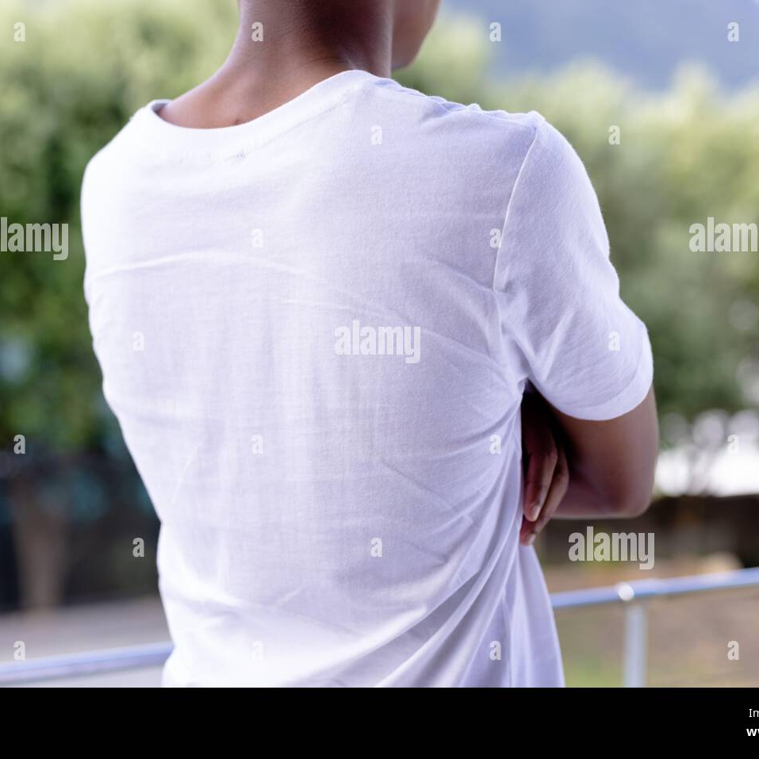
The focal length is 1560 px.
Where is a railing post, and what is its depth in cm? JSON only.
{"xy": [634, 638], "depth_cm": 297.8}
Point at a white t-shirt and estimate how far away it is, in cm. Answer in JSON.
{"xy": [350, 377], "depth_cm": 132.7}
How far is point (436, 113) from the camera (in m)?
1.292
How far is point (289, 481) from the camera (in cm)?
137.7
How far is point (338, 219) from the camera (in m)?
1.304
